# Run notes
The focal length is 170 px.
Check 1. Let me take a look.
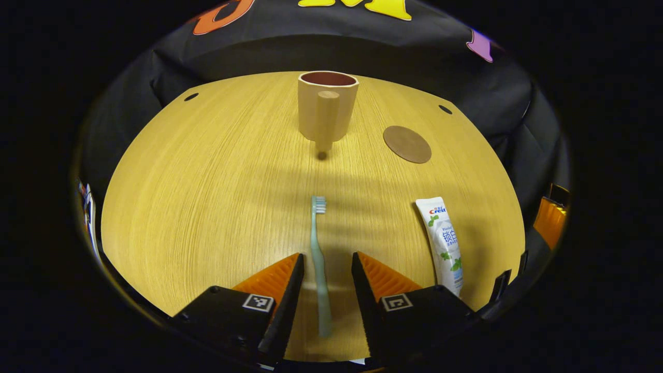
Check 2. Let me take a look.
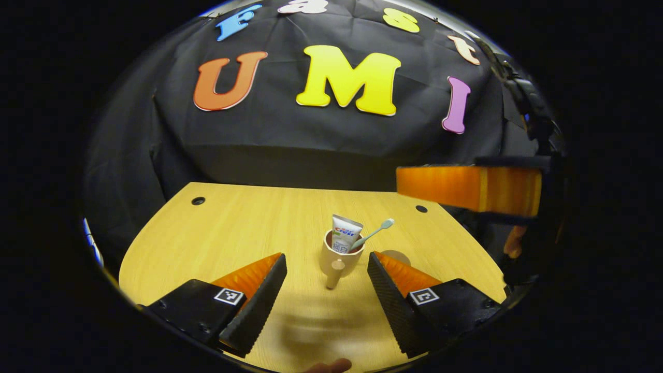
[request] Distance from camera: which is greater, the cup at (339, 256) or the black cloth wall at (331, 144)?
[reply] the black cloth wall
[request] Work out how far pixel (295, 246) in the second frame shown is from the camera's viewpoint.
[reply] around 31.0 centimeters
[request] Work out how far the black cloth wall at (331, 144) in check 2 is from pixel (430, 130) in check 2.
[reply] around 38.7 centimeters
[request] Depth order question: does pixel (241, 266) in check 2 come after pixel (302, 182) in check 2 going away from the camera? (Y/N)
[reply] N
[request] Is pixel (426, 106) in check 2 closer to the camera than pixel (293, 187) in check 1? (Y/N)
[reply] N
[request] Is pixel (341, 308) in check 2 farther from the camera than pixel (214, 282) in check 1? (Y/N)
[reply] Y
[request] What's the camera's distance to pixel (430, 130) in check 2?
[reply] around 50.5 centimeters
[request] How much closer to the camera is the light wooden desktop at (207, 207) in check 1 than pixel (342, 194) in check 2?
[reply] 40.2 centimeters
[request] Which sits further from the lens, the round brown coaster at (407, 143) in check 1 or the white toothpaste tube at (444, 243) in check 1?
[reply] the round brown coaster
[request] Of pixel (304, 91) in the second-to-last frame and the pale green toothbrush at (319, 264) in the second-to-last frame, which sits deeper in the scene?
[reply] pixel (304, 91) in the second-to-last frame
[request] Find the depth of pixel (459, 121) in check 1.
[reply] around 33.6 centimeters
